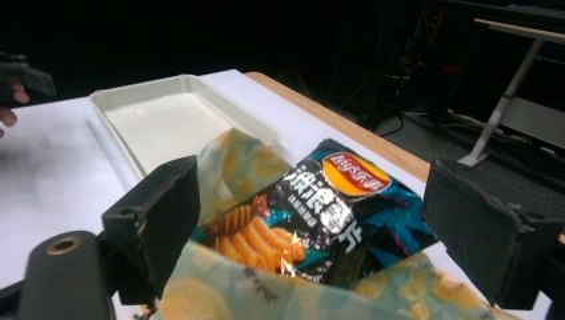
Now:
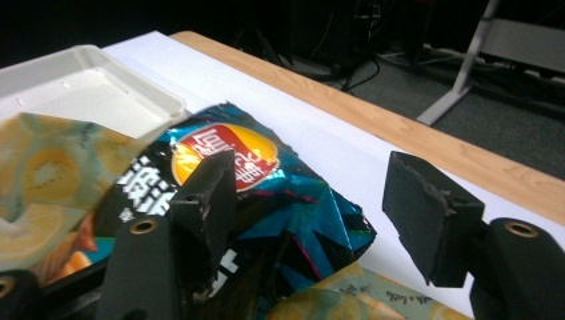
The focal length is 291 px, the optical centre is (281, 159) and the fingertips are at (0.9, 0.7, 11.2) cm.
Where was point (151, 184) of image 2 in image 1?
[311, 182]
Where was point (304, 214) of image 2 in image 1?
[400, 215]
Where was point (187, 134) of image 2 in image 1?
[327, 155]
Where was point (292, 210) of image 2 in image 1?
[392, 212]
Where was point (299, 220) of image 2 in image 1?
[395, 219]
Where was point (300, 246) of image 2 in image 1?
[393, 235]
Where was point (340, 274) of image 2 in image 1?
[417, 256]
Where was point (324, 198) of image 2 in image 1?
[416, 206]
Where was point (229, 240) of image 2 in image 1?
[360, 220]
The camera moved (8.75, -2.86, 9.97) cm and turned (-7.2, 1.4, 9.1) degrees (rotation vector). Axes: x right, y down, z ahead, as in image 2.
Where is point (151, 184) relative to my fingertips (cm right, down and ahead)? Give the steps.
Same point in image 1: (311, 182)
Lens distortion: small
Corrected for the turn = (311, 182) rotated by (7.2, -1.4, -9.1) degrees = (304, 141)
Disparity in x = 304 - 151 = 153 px
Pixels from centre = 304 - 281 = 23 px
Depth = (focal length * move right - pixels from centre * move ahead) / disparity = (291 * 8.75 - 23 * 9.97) / 153 = (2546.25 - 229.31) / 153 = 2316.94 / 153 = 15.1 cm
Right of the camera = (x - centre x) * depth / focal length = (151 - 281) * 15.1 / 291 = -6.7 cm
Down from the camera = (y - centre y) * depth / focal length = (184 - 159) * 15.1 / 291 = 1.3 cm
From the fingertips = (right, down, depth) - fingertips = (-6.7, 1.3, 15.1) - (0.9, 0.7, 11.2) = (-7.6, 0.6, 3.9) cm
Between the fingers? no
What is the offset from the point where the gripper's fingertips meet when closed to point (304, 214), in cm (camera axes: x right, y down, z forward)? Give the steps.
Same point in image 1: (400, 215)
Lens distortion: small
Corrected for the turn = (400, 215) rotated by (7.2, -1.4, -9.1) degrees = (395, 159)
Disparity in x = 395 - 304 = 91 px
Pixels from centre = 395 - 281 = 114 px
Depth = (focal length * move right - pixels from centre * move ahead) / disparity = (291 * 8.75 - 114 * 9.97) / 91 = (2546.25 - 1136.58) / 91 = 1409.67 / 91 = 15.5 cm
Right of the camera = (x - centre x) * depth / focal length = (304 - 281) * 15.5 / 291 = 1.2 cm
Down from the camera = (y - centre y) * depth / focal length = (214 - 159) * 15.5 / 291 = 2.9 cm
From the fingertips = (right, down, depth) - fingertips = (1.2, 2.9, 15.5) - (0.9, 0.7, 11.2) = (0.3, 2.2, 4.3) cm
Between the fingers? no
